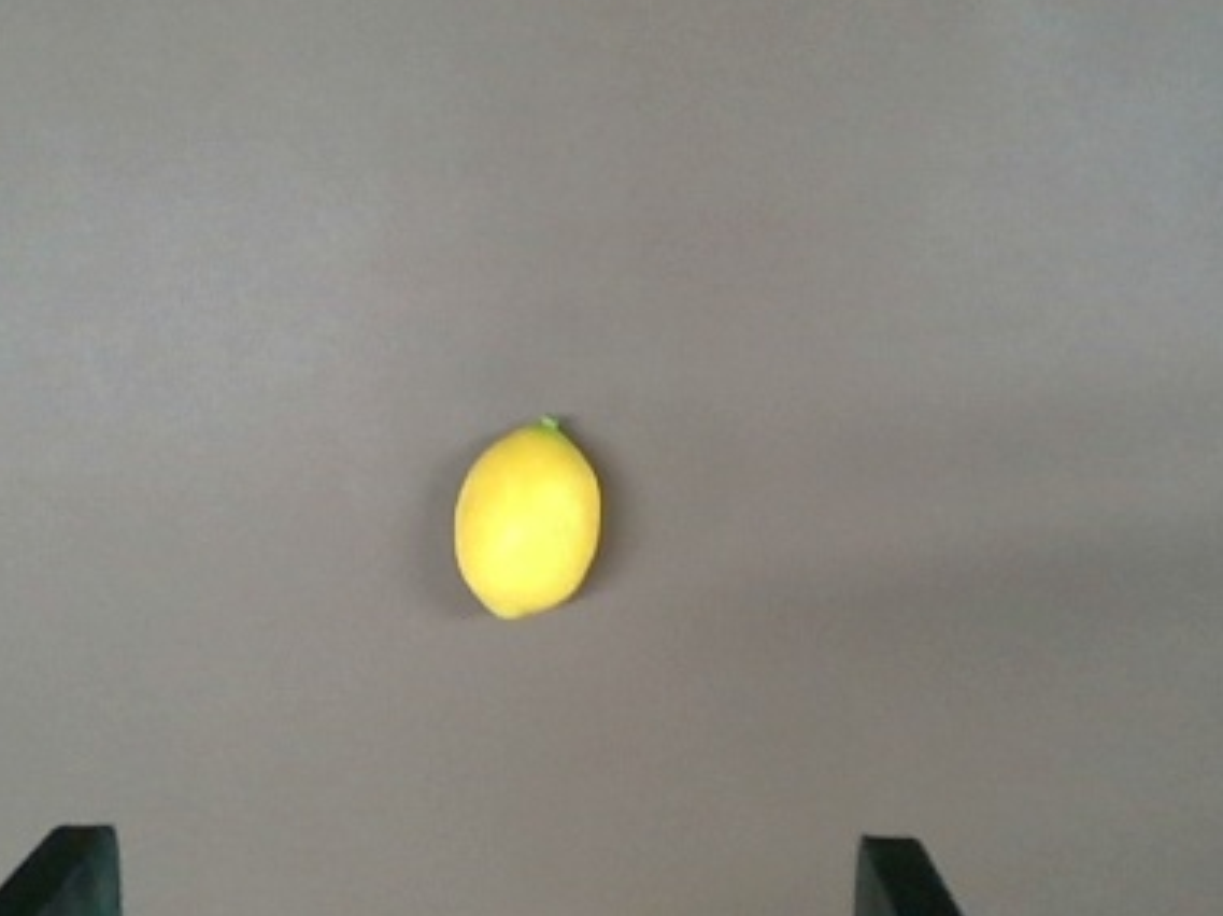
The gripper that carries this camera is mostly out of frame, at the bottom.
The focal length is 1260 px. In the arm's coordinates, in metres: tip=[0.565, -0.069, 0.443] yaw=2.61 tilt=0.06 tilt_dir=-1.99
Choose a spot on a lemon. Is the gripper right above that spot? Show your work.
Lemon: pixel (534, 491)
Where the gripper would land: (552, 539)
Offset right in the picture ≈ -0.008 m
Offset up in the picture ≈ 0.021 m
Picture right, in the arm's axes = (cos(yaw), sin(yaw)) = (cos(2.61), sin(2.61)) = (-0.862, 0.507)
Picture up, in the arm's axes = (-sin(yaw), cos(yaw)) = (-0.507, -0.862)
Move = offset right × picture right + offset up × picture up = -0.008 × (-0.862, 0.507) + 0.021 × (-0.507, -0.862) = (-0.004, -0.022) m
Target = tip + move = (0.565, -0.069) + (-0.004, -0.022) = (0.561, -0.091) m
Length of the move = √((-0.004)² + (-0.022)²) = 0.022 m
Lined up (within 0.02 m)? 0.022 ≥ 0.02, so no
